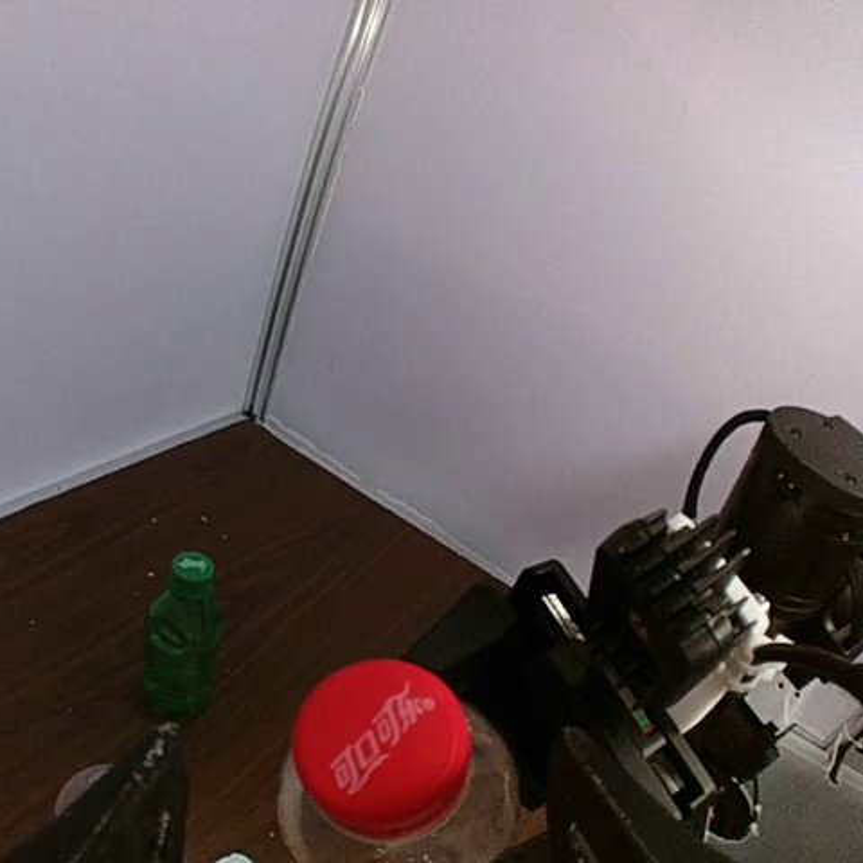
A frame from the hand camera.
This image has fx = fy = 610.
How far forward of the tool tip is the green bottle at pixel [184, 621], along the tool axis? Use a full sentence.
The approach-axis offset between the TCP and the green bottle at pixel [184, 621] is 25.2 centimetres.

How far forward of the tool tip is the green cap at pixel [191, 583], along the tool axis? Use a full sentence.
The approach-axis offset between the TCP and the green cap at pixel [191, 583] is 25.4 centimetres.

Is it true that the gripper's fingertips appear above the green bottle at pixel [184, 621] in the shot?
No.

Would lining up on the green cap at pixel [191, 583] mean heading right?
no

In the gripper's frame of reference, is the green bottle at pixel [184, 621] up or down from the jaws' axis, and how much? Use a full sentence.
The up/down offset of the green bottle at pixel [184, 621] from the tool axis, in gripper coordinates, is 18.9 centimetres down.

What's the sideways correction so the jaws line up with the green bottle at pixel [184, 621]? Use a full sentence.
In the left-right direction, the green bottle at pixel [184, 621] is displaced from the claw by 12.8 centimetres left.

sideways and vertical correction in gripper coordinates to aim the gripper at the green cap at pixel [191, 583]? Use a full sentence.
In gripper coordinates, pointing the fingers straight at the green cap at pixel [191, 583] calls for a shift of 11.8 centimetres left and 15.6 centimetres down.

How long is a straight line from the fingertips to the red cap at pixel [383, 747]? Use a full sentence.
Distance from the claw tips to the red cap at pixel [383, 747] is estimated at 0.8 centimetres.

